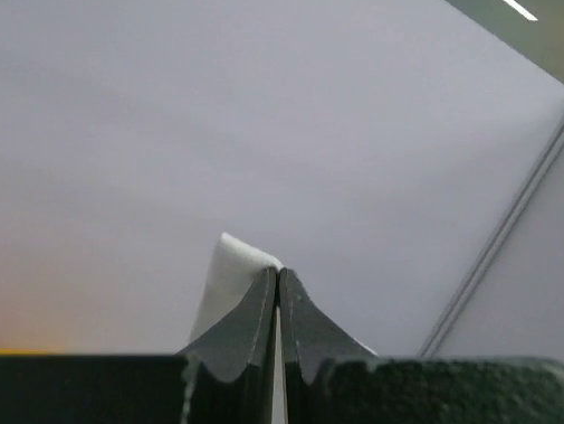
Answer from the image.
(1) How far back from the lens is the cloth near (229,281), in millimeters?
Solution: 155mm.
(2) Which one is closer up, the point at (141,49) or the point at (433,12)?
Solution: The point at (141,49), I think.
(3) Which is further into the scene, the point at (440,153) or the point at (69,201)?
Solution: The point at (440,153) is more distant.
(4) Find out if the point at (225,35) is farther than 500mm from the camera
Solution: Yes
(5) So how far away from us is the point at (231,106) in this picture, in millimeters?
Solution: Its depth is about 761mm.
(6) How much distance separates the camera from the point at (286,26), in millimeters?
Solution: I'd estimate 739mm.
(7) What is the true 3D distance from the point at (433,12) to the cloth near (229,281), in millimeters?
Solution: About 823mm.
